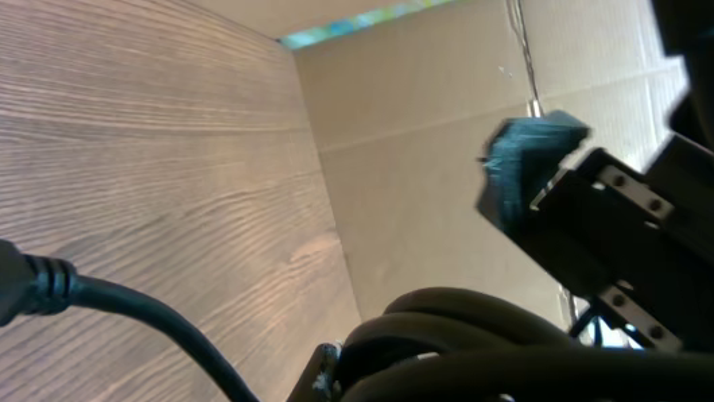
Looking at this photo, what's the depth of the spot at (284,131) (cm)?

Approximately 78.8 centimeters.

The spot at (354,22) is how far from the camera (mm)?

It's about 841 millimeters away.

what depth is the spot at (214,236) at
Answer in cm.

About 52.8 centimeters.

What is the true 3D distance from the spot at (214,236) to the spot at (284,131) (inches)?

Looks like 12.2 inches.

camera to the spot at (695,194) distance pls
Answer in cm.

I'd estimate 18.7 centimeters.

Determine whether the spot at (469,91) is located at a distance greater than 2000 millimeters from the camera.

no

